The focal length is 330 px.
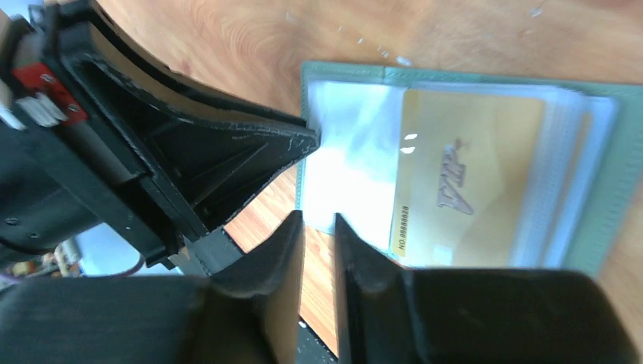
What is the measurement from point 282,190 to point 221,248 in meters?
0.12

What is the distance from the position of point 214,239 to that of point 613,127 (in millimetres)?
306

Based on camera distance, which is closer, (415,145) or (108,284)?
(108,284)

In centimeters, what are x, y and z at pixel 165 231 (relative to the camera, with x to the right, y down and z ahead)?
(-6.7, 2.3, 14.3)

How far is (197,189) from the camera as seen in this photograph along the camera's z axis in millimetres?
151

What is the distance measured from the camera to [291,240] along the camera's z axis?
104 millimetres

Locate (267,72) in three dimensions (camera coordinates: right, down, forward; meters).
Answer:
(-0.034, -0.072, 0.216)

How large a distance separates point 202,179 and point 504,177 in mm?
137

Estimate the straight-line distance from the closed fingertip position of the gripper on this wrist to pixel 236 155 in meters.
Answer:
0.05

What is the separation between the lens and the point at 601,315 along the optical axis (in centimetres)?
3.2

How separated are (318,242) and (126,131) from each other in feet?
0.49

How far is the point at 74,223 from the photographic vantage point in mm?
128

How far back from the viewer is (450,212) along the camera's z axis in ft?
0.53

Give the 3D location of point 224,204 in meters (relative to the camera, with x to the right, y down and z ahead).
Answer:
(-0.049, 0.013, 0.170)

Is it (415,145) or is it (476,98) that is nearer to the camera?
(476,98)

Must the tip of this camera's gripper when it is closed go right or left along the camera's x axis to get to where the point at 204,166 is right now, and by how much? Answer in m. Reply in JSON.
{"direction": "left", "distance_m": 0.048}

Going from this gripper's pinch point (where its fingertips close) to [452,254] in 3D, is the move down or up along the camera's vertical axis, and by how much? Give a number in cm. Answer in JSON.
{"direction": "down", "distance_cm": 2.0}

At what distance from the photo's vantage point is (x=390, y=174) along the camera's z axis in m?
0.18

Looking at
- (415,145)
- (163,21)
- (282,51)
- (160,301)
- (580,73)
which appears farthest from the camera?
(163,21)

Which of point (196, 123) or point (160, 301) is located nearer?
point (160, 301)

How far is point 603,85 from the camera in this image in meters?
0.11

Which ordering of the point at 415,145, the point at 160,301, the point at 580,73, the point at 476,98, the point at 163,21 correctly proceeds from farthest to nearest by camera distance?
1. the point at 163,21
2. the point at 415,145
3. the point at 476,98
4. the point at 580,73
5. the point at 160,301

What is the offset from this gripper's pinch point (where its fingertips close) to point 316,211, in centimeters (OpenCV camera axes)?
(0.5, 0.4, 7.5)

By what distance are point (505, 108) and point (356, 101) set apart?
74 mm

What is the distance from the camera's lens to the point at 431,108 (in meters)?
0.15

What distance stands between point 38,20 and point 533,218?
0.672 ft

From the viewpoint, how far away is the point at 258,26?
21.0 cm
